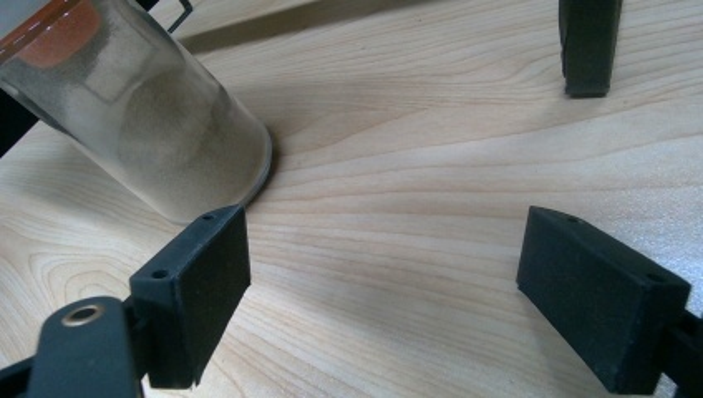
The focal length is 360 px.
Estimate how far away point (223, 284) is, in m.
0.082
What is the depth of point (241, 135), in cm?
19.2
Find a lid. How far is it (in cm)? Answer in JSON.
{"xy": [62, 19], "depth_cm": 13.1}
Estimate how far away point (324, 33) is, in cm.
28.8
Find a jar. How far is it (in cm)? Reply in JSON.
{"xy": [98, 70], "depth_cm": 14.5}
